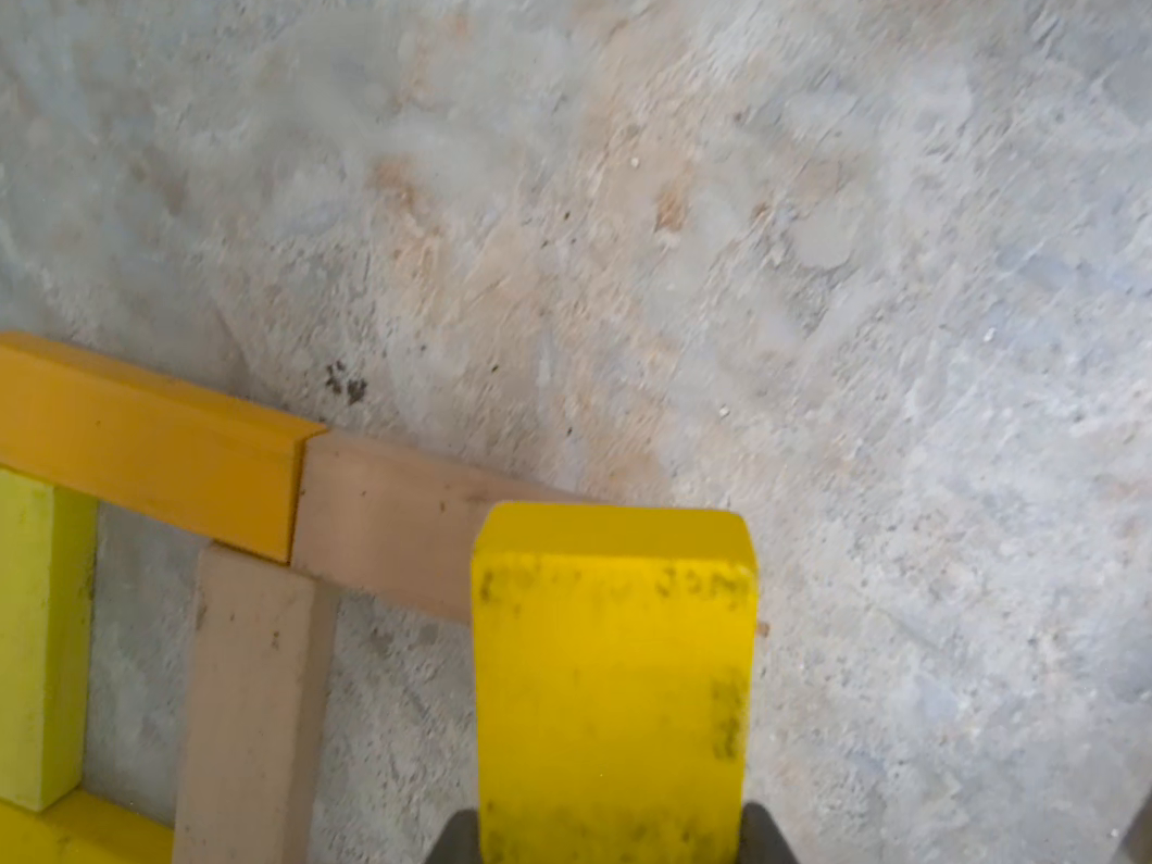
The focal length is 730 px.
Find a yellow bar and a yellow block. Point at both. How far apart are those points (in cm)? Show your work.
Yellow bar: at (24, 524), depth ≈ 17.9 cm
Yellow block: at (617, 596), depth ≈ 7.2 cm
Offset in the image plane ≈ 14.5 cm
Depth offset = 17.9 − 7.2 = 10.7 cm
Straight-line distance = √(offset in the image plane² + depth offset²) = √(14.5² + 10.7²) = 18.0 cm
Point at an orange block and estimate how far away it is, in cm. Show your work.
Location: (89, 424)
Edges: (110, 503), (152, 372)
Span in the image = √((152 − 110)² + (503 − 372)²) = 138 px
Real span ≈ 3.1 cm
Depth = focal length × real span / span in the image = 730 × 3.1 / 138 = 16.4 cm
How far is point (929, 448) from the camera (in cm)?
14.9
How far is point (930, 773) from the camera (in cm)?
15.9
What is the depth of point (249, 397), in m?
0.177
